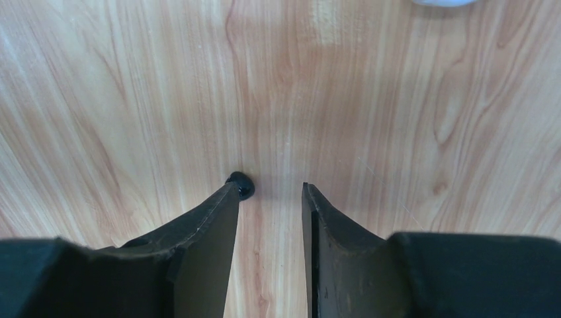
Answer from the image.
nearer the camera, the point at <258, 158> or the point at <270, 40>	the point at <270, 40>
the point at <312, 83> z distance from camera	14.5 cm
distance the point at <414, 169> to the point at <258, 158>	9.1 cm
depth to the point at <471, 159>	16.0 cm
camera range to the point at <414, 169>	16.5 cm
